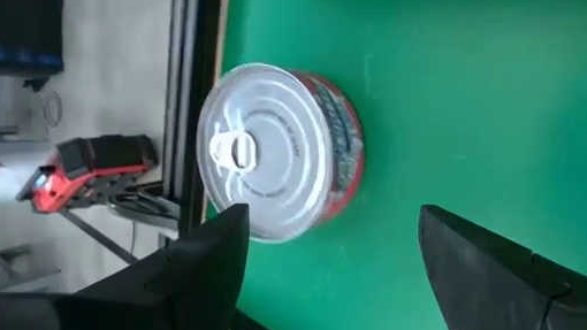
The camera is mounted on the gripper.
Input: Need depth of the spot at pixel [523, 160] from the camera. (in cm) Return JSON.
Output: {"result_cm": 14.2}
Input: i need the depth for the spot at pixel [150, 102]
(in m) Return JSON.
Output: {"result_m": 1.796}
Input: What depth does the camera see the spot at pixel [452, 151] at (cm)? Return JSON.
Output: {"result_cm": 15.7}
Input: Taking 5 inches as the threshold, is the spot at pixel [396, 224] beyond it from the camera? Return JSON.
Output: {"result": true}
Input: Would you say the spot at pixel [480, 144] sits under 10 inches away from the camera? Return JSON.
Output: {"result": true}
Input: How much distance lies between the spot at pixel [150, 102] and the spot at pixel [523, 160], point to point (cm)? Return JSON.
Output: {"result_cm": 185.1}
